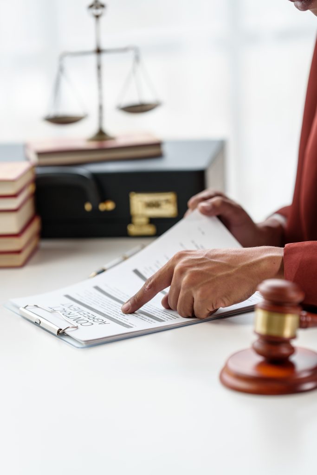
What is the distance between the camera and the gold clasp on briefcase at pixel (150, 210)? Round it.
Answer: 181 centimeters
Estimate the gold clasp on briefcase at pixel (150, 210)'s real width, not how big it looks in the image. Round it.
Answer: 8 centimeters
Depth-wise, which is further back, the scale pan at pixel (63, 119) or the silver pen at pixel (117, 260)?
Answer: the scale pan
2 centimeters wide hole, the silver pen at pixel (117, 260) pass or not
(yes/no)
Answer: yes
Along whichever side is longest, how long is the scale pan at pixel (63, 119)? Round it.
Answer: 8 centimeters
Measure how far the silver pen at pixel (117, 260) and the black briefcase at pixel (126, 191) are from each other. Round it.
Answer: 22 centimeters
